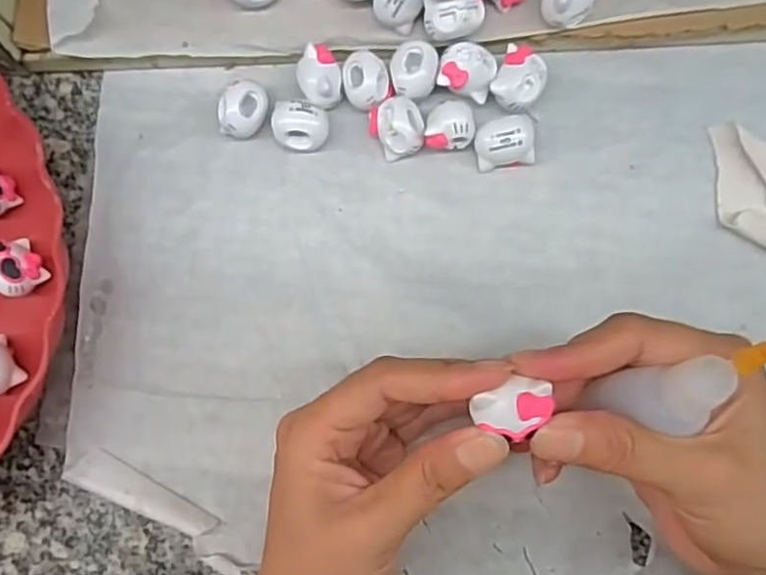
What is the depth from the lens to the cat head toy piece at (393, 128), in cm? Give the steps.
Edges: (396, 96), (396, 161)
True size across the line of sight ≈ 2.9 cm
Apparent size = 161 − 96 = 65 px
Focal length ≈ 660 px
Depth = focal length × true size / apparent size = 660 × 2.9 / 65 = 29.4 cm
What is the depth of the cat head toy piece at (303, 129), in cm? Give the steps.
Edges: (270, 126), (329, 126)
True size across the line of sight ≈ 2.7 cm
Apparent size = 329 − 270 = 59 px
Depth = focal length × true size / apparent size = 660 × 2.7 / 59 = 30.2 cm
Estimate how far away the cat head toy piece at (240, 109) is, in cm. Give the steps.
Edges: (242, 79), (242, 140)
True size across the line of sight ≈ 2.8 cm
Apparent size = 140 − 79 = 61 px
Depth = focal length × true size / apparent size = 660 × 2.8 / 61 = 30.3 cm
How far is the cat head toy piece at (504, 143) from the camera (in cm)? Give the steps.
Edges: (473, 143), (535, 143)
True size across the line of sight ≈ 2.7 cm
Apparent size = 535 − 473 = 62 px
Depth = focal length × true size / apparent size = 660 × 2.7 / 62 = 28.7 cm
